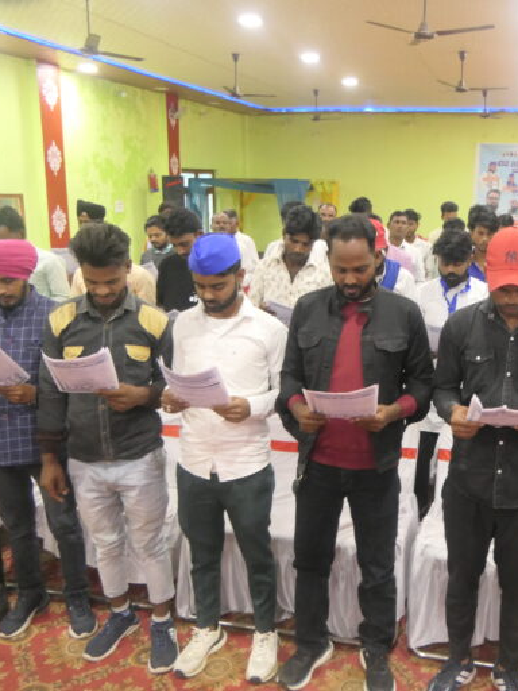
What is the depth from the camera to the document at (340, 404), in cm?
208.2
